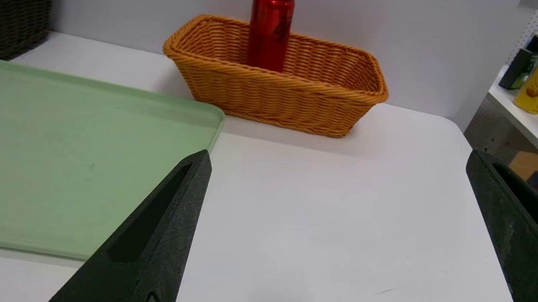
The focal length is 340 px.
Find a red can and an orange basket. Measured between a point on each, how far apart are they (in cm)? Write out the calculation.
Red can: pixel (263, 51), depth ≈ 46.3 cm
Orange basket: pixel (314, 99), depth ≈ 42.9 cm
Offset in the image plane ≈ 10.1 cm
Depth offset = 46.3 - 42.9 = 3.4 cm
Distance = √(offset in the image plane² + depth offset²) = √(10.1² + 3.4²) = 10.7 cm
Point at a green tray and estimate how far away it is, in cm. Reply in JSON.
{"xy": [84, 139], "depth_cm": 36.8}
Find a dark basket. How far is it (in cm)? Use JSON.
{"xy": [12, 8], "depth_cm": 43.6}
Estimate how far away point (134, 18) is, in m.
0.55
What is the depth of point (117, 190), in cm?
32.3
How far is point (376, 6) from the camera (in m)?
0.53
